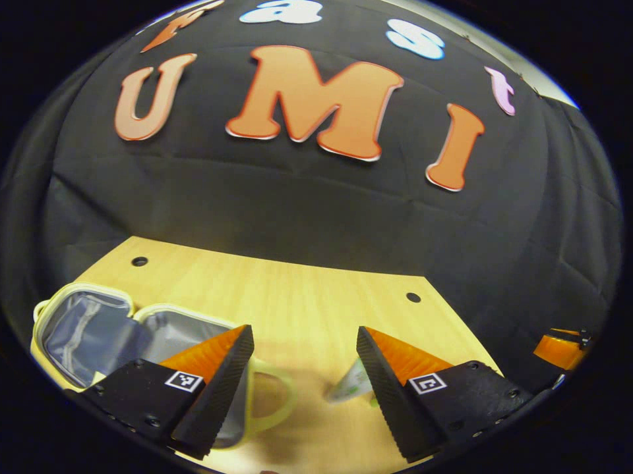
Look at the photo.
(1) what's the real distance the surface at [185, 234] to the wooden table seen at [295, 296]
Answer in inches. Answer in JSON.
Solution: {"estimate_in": 15.3}
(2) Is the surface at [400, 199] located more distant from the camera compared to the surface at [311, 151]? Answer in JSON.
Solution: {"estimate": true}
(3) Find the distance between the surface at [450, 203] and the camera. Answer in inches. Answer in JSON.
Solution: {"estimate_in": 19.3}
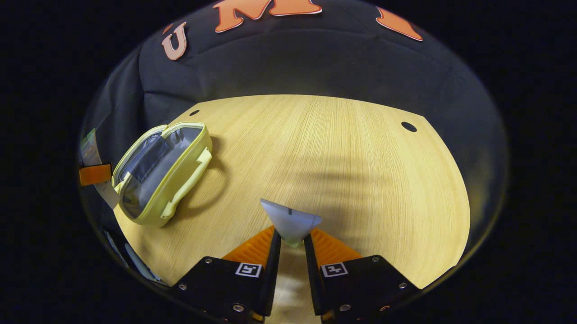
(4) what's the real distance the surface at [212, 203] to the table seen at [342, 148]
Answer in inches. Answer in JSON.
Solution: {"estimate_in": 11.2}
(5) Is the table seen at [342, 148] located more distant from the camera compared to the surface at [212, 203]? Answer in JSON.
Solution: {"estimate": true}
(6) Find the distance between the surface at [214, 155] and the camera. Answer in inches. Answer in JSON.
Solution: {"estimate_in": 12.8}
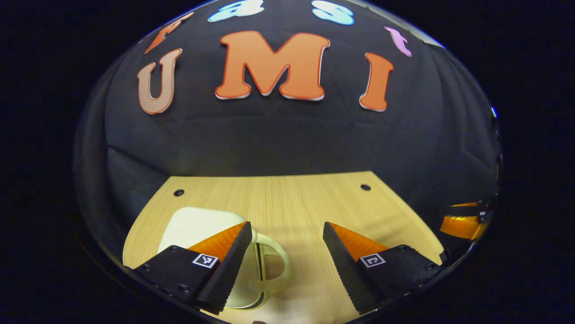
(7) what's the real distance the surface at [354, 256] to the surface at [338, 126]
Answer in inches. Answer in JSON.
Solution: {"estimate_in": 19.0}
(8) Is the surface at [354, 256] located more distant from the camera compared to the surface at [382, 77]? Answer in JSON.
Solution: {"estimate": false}
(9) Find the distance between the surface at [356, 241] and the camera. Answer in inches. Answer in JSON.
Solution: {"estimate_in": 3.4}
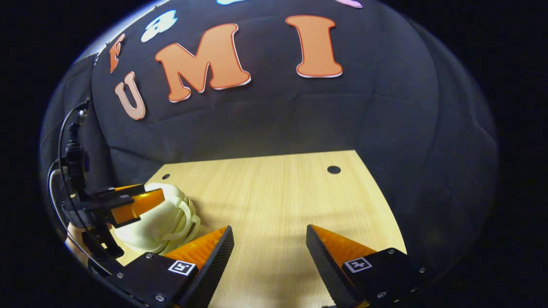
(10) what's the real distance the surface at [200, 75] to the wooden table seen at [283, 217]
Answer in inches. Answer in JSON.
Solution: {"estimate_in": 24.7}
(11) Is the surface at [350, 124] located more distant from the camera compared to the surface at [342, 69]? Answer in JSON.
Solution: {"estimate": true}
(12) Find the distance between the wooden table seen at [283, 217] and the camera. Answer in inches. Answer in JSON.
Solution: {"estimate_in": 16.7}
